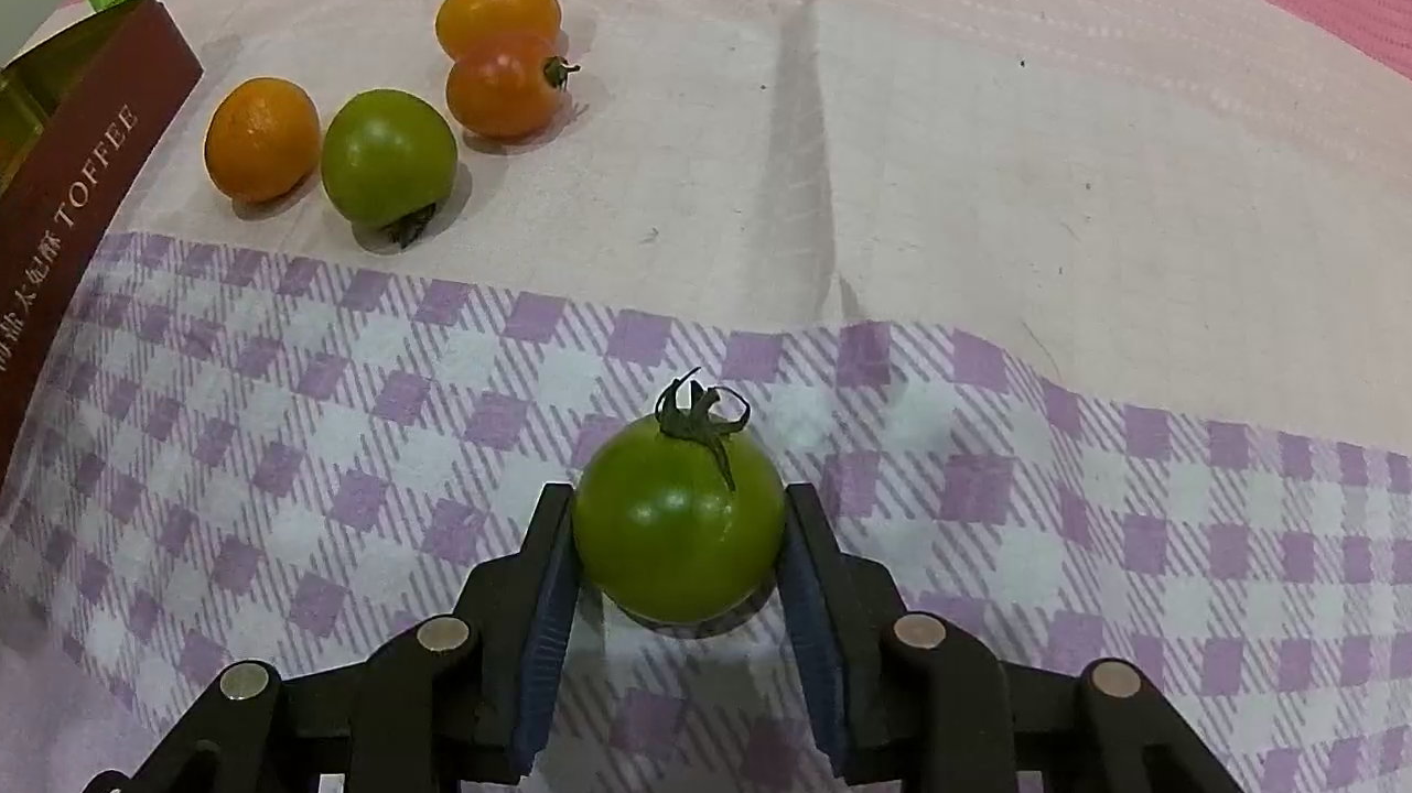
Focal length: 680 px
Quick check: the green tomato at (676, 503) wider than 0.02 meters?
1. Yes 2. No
1

